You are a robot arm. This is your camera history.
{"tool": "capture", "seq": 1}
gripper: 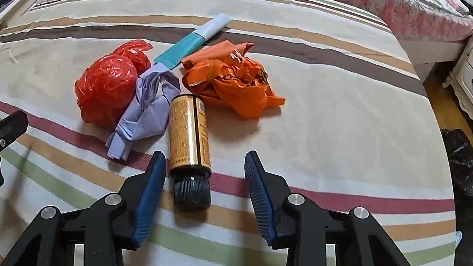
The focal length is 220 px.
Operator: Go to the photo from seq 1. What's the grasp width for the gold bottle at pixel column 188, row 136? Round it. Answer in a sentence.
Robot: The width of the gold bottle at pixel column 188, row 136 is 1 inch.
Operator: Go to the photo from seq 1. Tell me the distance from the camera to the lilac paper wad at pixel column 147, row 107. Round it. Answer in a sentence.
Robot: The lilac paper wad at pixel column 147, row 107 is at a depth of 6 inches.
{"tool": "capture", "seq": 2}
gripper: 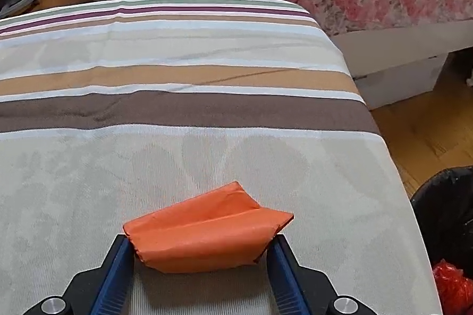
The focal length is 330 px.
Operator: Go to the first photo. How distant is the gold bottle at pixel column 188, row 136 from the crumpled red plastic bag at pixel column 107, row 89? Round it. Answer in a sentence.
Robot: The real-world distance between the crumpled red plastic bag at pixel column 107, row 89 and the gold bottle at pixel column 188, row 136 is approximately 2 inches.
